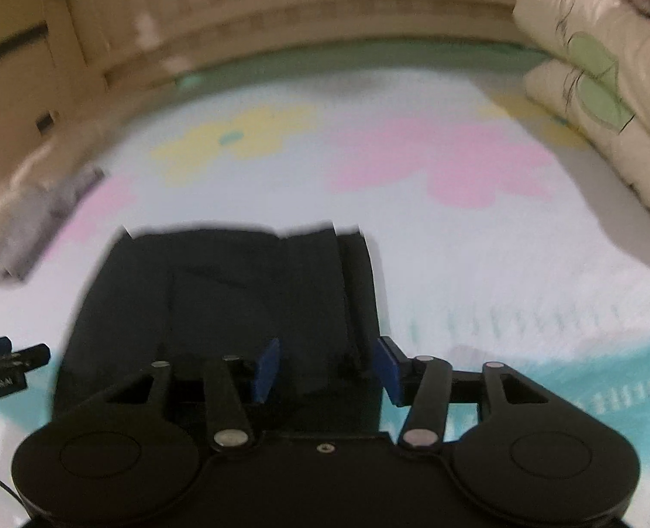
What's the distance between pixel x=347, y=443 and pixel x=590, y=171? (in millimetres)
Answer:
Approximately 498 millimeters.
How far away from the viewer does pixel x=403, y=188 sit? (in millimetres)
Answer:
Depth: 351 millimeters.
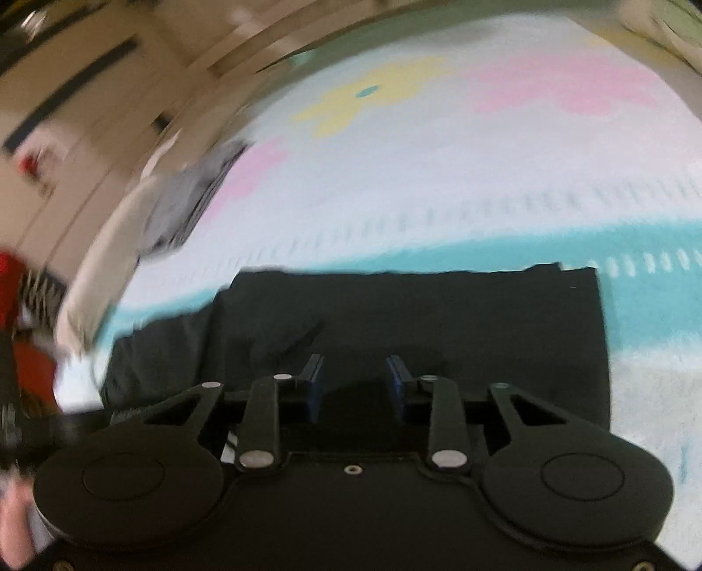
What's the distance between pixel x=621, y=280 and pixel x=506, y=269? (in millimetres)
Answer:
Approximately 84 millimeters.
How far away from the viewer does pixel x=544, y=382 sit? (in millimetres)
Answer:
Depth: 155 millimeters.
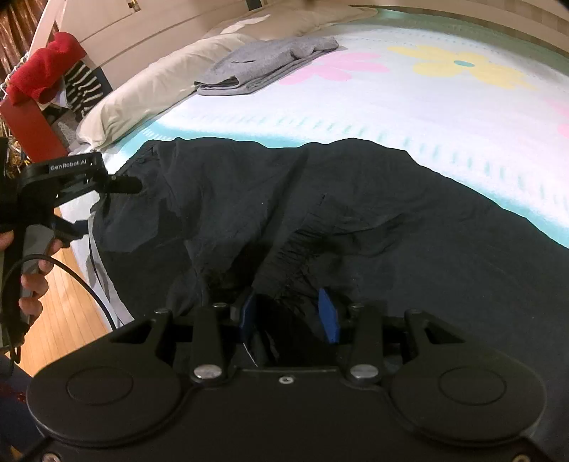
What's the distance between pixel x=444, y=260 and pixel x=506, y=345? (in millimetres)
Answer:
Approximately 67 millimeters.
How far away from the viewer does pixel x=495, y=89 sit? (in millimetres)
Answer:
Depth: 307 millimeters.
